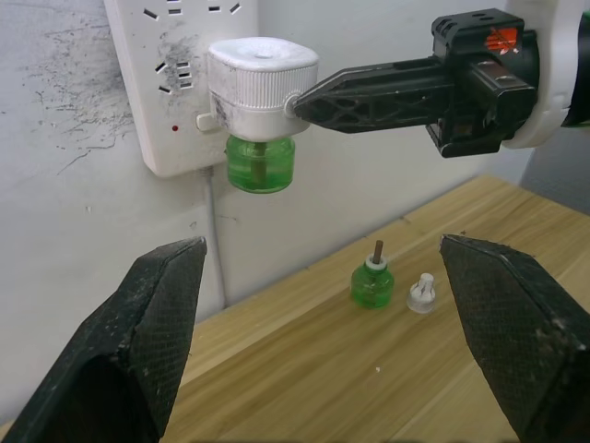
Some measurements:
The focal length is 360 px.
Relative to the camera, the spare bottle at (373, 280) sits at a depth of 37 centimetres.
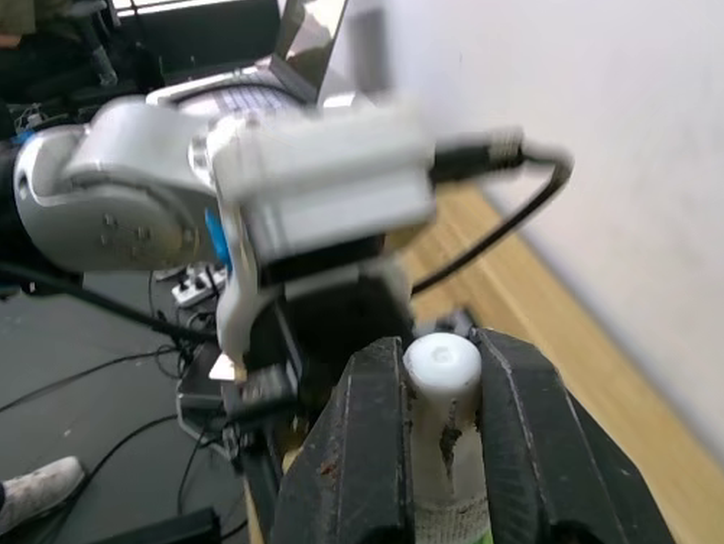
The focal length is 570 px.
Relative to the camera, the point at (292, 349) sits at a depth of 15 centimetres.
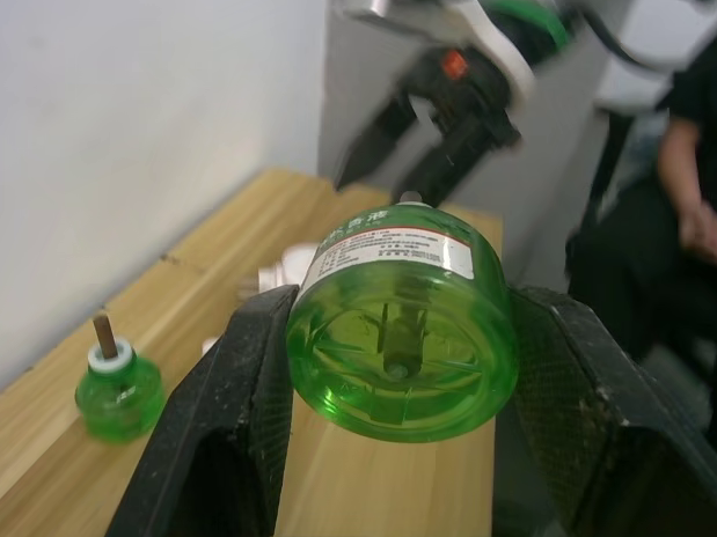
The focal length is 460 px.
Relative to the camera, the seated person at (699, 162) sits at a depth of 87 centimetres.
